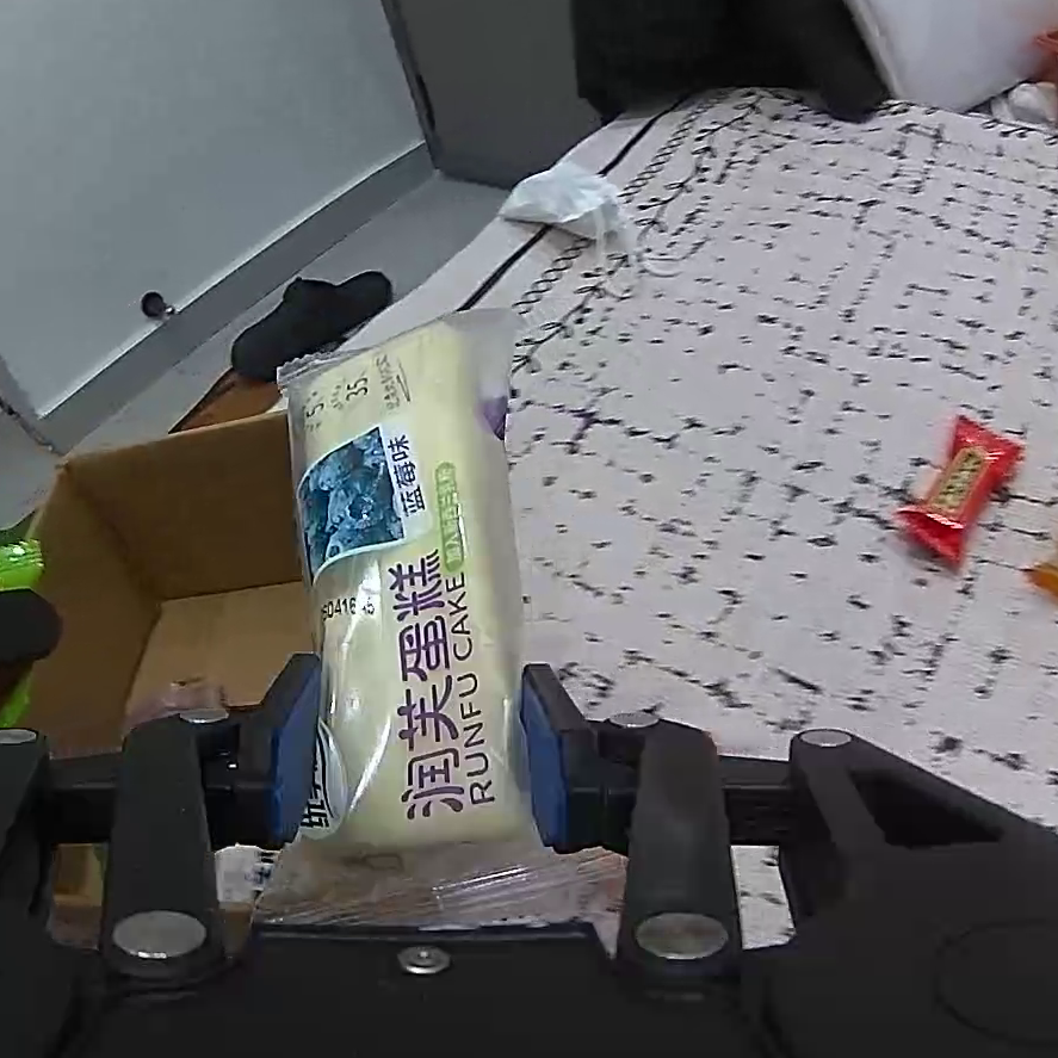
Reading this image like a line of English text, which would you reach first, the red candy @ column 957, row 488 or the cream-coloured cake roll packet @ column 404, row 595? Format: JSON
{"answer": "the cream-coloured cake roll packet"}

Placing a thin print of this photo face up on a lightbox and looking down, which side would the red candy @ column 957, row 488 appear on: right or left? Format: JSON
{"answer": "right"}

